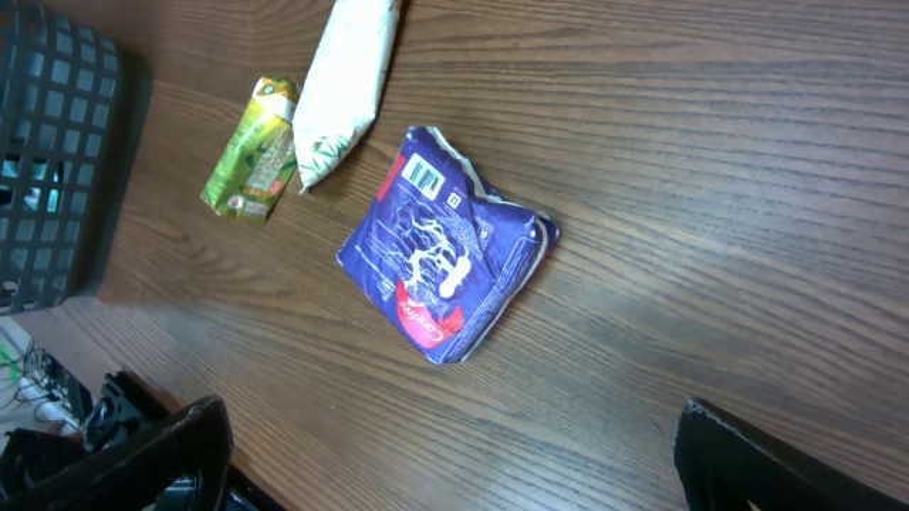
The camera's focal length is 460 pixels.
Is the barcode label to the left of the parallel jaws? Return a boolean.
true
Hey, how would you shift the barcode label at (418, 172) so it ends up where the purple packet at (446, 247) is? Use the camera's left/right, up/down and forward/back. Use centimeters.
right by 2.0 centimetres, down by 5.3 centimetres, back by 1.3 centimetres
